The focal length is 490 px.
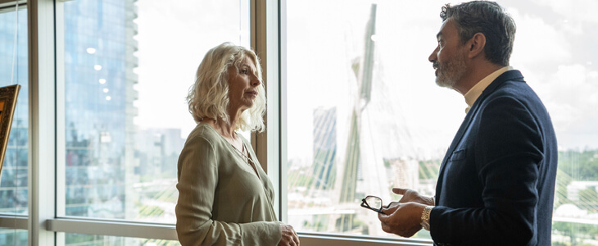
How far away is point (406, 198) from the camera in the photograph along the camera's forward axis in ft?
5.61

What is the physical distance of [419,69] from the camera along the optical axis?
261 cm

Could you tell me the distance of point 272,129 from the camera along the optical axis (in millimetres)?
2906

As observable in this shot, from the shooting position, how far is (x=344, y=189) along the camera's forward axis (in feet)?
9.12

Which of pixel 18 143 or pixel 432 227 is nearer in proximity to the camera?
pixel 432 227

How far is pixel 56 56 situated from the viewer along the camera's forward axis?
12.4 ft

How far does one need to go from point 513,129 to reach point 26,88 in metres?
3.66

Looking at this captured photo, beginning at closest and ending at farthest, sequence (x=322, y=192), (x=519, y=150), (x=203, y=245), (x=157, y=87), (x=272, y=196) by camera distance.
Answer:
(x=519, y=150), (x=203, y=245), (x=272, y=196), (x=322, y=192), (x=157, y=87)

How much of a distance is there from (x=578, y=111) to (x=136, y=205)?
272 centimetres

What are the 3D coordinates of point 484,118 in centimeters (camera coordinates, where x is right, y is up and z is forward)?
(50, 1, 133)

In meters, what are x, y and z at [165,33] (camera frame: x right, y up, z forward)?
(-0.90, 0.61, 3.34)

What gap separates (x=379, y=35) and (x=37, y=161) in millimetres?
2646

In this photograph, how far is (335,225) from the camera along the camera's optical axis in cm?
279

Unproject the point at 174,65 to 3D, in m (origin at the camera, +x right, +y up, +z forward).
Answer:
(-0.83, 0.38, 3.29)

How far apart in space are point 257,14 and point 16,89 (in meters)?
2.00

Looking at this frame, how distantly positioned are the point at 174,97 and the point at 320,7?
1.15m

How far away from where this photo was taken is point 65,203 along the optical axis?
373 cm

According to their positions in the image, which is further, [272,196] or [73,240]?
[73,240]

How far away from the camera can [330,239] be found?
271cm

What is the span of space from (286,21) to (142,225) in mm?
1624

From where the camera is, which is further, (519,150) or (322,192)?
(322,192)

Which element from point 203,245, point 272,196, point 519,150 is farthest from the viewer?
point 272,196

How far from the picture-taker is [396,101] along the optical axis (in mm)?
2652
